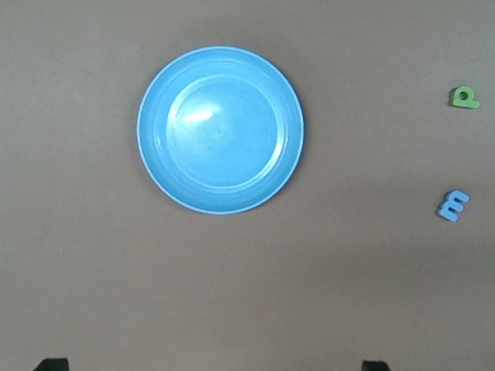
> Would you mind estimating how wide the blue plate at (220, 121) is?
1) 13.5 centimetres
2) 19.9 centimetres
2)
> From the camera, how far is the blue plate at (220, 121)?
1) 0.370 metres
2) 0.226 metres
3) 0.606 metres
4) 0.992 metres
3)
